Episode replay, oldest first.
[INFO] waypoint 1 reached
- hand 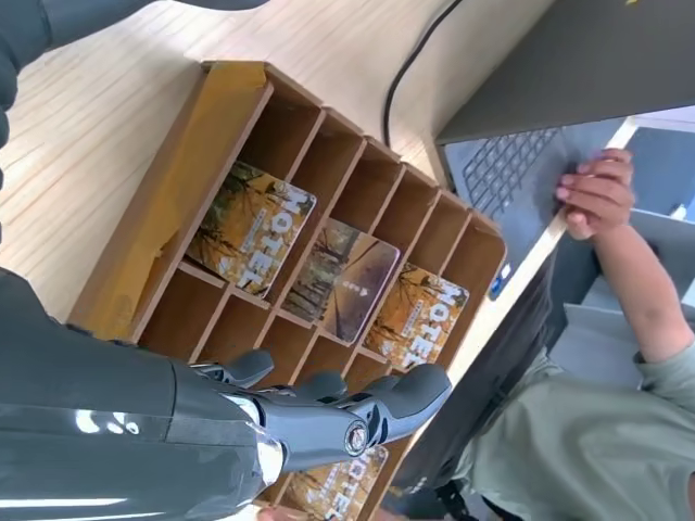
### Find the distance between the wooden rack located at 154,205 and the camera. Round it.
It's about 26 cm away.

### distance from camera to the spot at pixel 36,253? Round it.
Somewhere near 25 cm.

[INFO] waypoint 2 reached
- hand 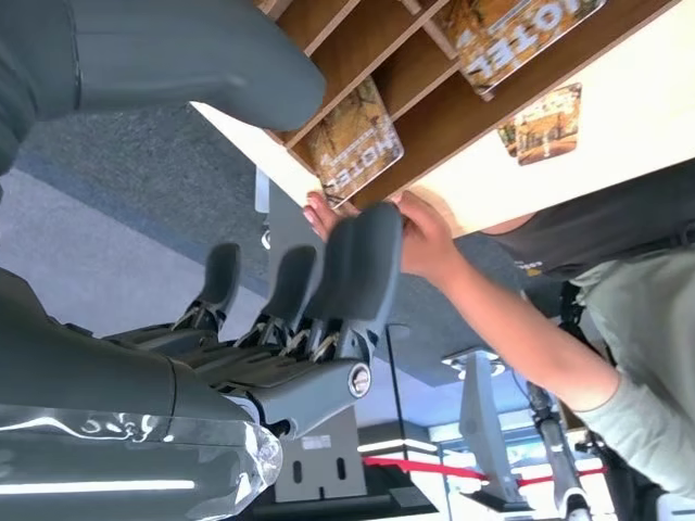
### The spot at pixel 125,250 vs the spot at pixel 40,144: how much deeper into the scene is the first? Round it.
Approximately 47 cm.

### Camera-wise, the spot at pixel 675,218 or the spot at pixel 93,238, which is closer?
Going with the spot at pixel 675,218.

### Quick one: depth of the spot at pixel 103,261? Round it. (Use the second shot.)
188 cm from the camera.

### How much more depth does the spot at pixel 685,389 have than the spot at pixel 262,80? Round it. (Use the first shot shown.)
45 cm behind.

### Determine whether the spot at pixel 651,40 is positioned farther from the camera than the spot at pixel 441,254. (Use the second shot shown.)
no

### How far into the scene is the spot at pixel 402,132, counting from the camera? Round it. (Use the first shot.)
42 cm, roughly.

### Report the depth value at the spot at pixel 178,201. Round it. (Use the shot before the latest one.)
24 cm or so.

